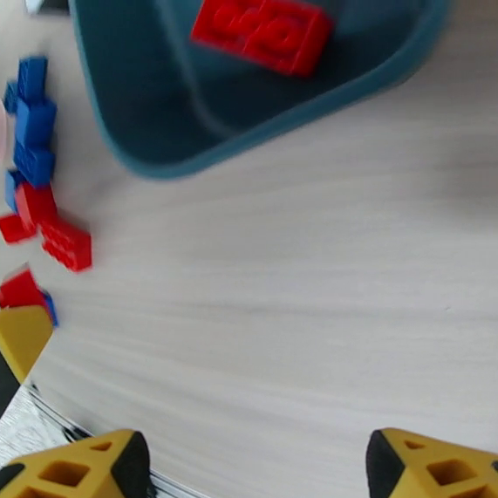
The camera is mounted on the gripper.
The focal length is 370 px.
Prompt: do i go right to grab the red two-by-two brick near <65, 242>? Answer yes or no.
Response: No.

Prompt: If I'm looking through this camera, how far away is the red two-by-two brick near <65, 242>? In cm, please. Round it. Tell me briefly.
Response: Somewhere near 28 cm.

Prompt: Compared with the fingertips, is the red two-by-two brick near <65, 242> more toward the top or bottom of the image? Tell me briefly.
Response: The red two-by-two brick near <65, 242> is nearer the top of the image than the fingertips.

